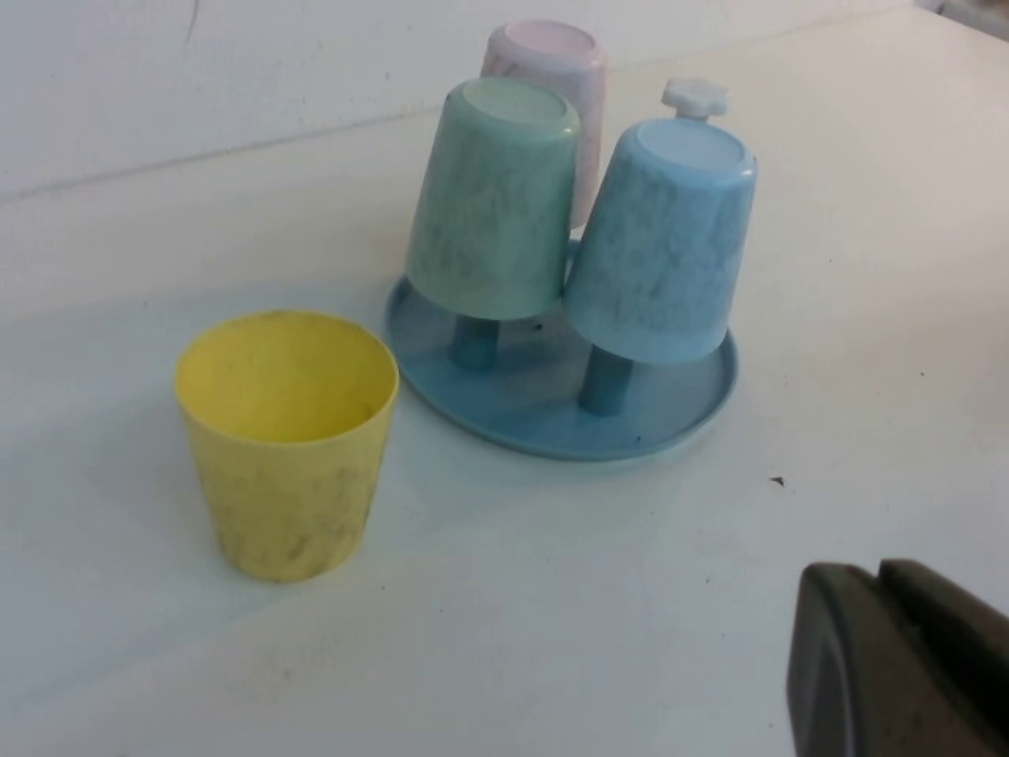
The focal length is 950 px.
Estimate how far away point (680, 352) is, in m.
0.413
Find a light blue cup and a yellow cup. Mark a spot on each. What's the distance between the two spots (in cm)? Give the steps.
Light blue cup: pixel (650, 290), depth ≈ 39.7 cm
Yellow cup: pixel (286, 393), depth ≈ 38.0 cm
Difference in the image plane ≈ 15.4 cm
Depth difference = 39.7 − 38.0 = 1.7 cm
Distance = √(difference in the image plane² + depth difference²) = √(15.4² + 1.7²) = 15.5 cm
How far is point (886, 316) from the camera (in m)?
0.582
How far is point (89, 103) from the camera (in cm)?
55.6
